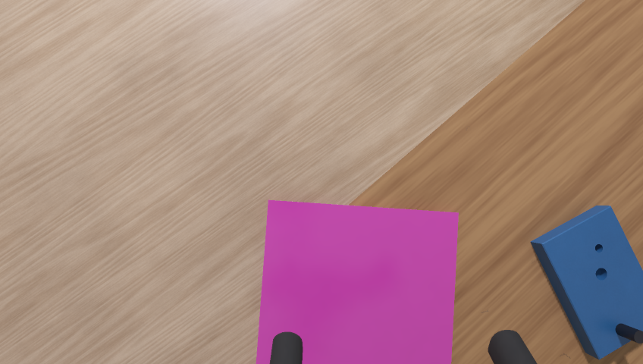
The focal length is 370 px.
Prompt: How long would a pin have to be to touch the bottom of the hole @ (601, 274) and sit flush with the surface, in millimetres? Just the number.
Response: 4

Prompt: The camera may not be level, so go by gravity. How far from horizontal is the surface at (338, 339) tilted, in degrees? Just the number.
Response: 0

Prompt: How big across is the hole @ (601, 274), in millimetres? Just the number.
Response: 7

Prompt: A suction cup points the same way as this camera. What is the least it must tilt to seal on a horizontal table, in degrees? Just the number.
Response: 6

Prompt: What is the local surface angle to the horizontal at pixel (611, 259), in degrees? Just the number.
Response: 0

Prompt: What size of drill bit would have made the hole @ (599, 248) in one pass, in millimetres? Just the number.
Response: 5

